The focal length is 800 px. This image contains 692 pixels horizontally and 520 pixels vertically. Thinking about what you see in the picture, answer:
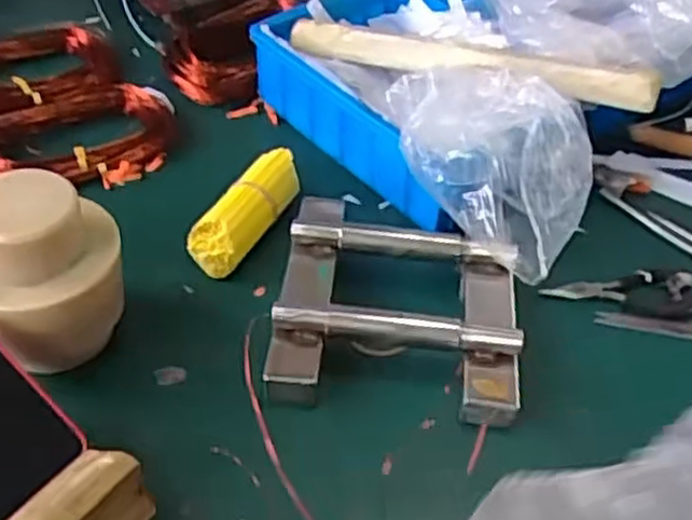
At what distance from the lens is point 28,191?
1.671 feet

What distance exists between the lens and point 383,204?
2.333 feet

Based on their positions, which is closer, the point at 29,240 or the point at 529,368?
the point at 29,240

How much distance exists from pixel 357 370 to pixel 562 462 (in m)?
0.152

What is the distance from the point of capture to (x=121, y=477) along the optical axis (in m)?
0.436

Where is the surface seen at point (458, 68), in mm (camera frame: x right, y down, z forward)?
(97, -165, 692)

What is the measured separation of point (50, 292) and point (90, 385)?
0.265 ft

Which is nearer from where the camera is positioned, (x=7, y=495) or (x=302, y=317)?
(x=302, y=317)

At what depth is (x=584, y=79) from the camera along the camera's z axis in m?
0.666

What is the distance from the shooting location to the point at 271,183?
66.8cm

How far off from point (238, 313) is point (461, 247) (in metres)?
0.179

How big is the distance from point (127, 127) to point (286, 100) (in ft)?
0.500

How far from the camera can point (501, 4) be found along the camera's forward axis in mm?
706

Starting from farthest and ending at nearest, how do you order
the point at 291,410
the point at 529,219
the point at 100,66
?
1. the point at 100,66
2. the point at 529,219
3. the point at 291,410

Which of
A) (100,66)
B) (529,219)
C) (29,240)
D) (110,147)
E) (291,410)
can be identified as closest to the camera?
(29,240)

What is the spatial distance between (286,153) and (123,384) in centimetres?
24.3

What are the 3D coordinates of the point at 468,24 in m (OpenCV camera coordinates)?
(0.113, -0.218, 0.742)

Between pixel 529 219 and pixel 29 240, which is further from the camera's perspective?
pixel 529 219

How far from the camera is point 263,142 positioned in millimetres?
756

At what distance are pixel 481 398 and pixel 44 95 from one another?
1.695 ft

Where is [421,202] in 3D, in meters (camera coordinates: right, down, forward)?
(0.064, -0.048, 0.673)

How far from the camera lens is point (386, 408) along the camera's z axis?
1.796 ft

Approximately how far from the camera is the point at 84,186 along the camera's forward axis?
0.682 metres
